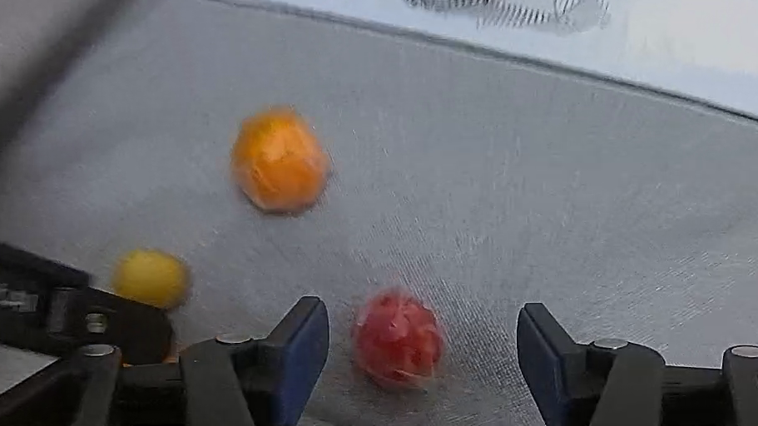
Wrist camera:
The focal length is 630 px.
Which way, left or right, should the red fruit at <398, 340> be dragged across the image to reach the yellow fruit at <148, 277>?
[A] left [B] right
A

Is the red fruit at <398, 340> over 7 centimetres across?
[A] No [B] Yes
A

